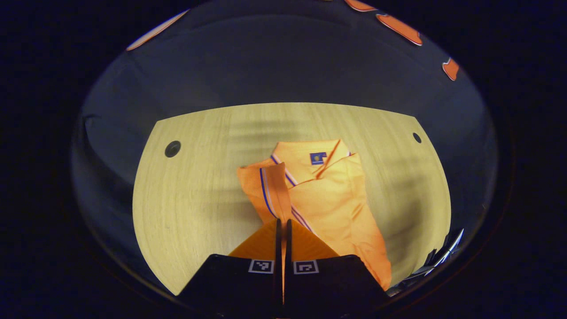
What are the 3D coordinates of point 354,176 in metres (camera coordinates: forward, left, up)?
(0.306, -0.166, -0.034)

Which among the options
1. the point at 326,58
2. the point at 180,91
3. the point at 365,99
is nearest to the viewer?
the point at 326,58

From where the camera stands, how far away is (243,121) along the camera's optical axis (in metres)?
0.391

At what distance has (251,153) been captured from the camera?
13.41 inches

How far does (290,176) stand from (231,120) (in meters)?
0.265

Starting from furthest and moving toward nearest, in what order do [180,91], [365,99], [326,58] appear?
[365,99] > [180,91] > [326,58]

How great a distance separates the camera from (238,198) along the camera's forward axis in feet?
0.937

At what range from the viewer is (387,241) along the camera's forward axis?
0.777ft

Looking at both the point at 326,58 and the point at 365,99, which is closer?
the point at 326,58

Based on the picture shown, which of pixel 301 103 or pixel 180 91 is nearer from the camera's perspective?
pixel 180 91

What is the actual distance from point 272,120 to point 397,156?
42.6 cm

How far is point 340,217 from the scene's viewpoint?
26.0 centimetres

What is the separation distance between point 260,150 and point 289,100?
0.212 metres

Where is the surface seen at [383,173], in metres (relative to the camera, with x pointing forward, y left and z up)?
(0.329, -0.281, -0.034)

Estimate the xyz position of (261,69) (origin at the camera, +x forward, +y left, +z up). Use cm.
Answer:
(27.8, 5.7, 26.7)

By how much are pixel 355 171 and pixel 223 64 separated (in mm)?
438

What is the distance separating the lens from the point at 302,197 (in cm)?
27.9

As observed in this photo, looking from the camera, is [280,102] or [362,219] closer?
[362,219]

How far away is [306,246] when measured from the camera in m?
0.092

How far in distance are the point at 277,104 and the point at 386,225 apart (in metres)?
0.516

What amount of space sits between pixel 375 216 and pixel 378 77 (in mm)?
415

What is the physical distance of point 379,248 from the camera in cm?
21.9

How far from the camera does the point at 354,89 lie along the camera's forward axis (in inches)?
12.97
